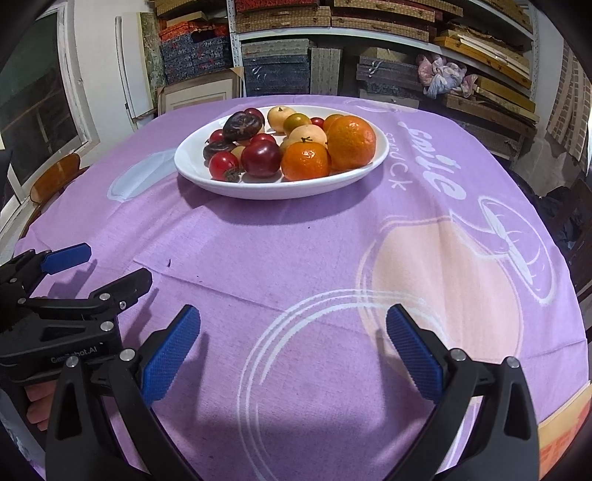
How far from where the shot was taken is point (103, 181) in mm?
305

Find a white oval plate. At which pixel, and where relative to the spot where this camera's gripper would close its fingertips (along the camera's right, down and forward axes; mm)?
(258, 190), offset (-27, -77, 39)

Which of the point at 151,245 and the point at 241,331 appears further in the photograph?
the point at 151,245

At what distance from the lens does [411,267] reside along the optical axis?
156mm

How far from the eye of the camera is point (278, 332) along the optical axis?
0.130 meters

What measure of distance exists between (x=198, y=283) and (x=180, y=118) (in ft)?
1.899

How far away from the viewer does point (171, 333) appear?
0.081 meters

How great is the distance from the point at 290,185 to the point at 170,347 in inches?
5.23

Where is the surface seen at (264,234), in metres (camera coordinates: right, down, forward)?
(-0.023, -0.008, 0.186)

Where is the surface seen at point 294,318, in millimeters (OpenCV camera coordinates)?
(1, 46, 136)

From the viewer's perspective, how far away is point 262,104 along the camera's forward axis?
19.25 inches

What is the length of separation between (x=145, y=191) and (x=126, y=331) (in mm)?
196

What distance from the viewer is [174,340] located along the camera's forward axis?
8.1 centimetres

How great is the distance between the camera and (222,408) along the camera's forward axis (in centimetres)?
9.8

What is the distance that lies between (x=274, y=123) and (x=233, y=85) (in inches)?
43.92

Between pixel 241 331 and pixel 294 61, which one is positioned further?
pixel 294 61

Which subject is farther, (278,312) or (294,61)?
(294,61)

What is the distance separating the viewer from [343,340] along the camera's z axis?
0.408 feet
